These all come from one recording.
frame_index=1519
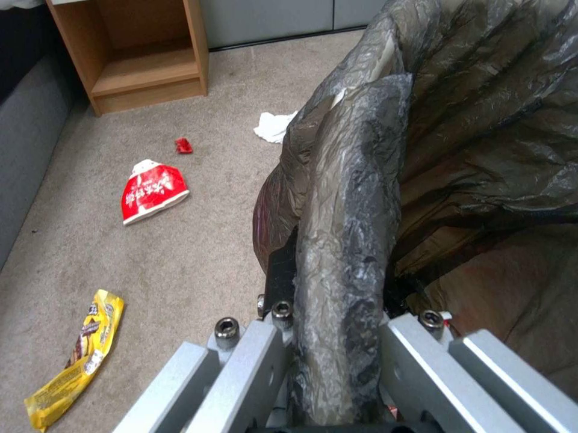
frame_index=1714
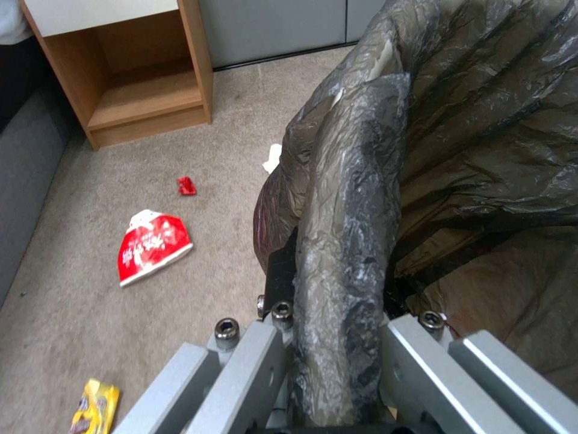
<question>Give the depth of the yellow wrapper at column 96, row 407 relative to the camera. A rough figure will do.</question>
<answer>around 47 cm</answer>
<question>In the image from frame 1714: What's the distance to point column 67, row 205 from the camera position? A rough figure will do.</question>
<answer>around 75 cm</answer>
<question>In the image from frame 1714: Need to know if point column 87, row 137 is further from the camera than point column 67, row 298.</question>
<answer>yes</answer>
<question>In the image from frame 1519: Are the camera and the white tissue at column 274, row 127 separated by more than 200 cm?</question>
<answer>no</answer>
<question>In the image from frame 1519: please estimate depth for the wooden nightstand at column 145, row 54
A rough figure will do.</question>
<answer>around 108 cm</answer>
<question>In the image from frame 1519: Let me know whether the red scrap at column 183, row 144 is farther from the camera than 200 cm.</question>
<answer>no</answer>
